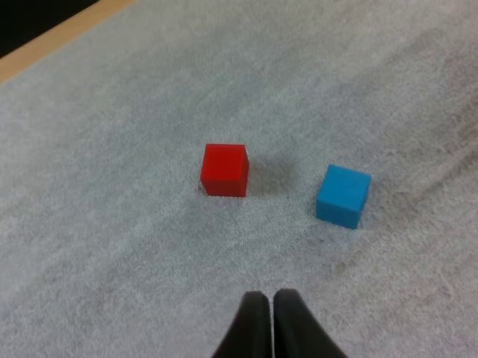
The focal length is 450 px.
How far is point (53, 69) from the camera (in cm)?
56.7
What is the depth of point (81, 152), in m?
0.502
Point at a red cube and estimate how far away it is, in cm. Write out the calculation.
Position in the image: (225, 170)
Opposite edges: (223, 196), (226, 144)
Size in the image = sqrt((226 - 223)^2 + (196 - 144)^2) = 52 px
Actual size: about 5.3 cm
Distance = focal length * actual size / size in the image = 450 * 5.3 / 52 = 45.9 cm
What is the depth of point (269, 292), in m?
0.405
